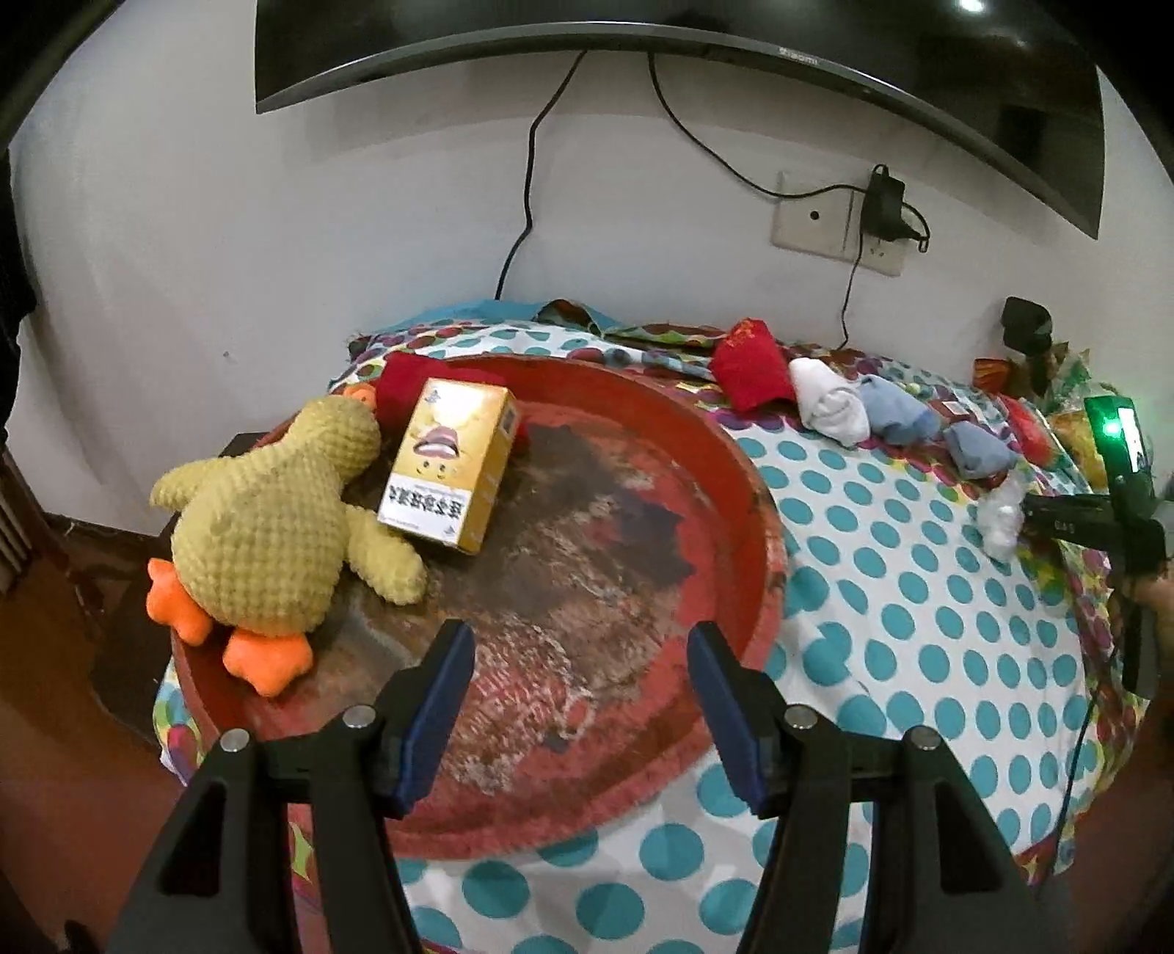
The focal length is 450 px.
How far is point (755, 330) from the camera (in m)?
0.34
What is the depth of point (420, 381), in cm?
26.1
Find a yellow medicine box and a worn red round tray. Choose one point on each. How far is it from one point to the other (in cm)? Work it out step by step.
Yellow medicine box: at (448, 463), depth ≈ 21.9 cm
Worn red round tray: at (764, 529), depth ≈ 20.0 cm
Difference in the image plane ≈ 15.6 cm
Depth difference = 21.9 - 20.0 = 1.9 cm
Total distance = √(difference in the image plane² + depth difference²) = √(15.6² + 1.9²) = 15.7 cm
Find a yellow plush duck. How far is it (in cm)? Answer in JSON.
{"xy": [272, 514], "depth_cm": 16.6}
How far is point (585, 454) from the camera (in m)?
0.30
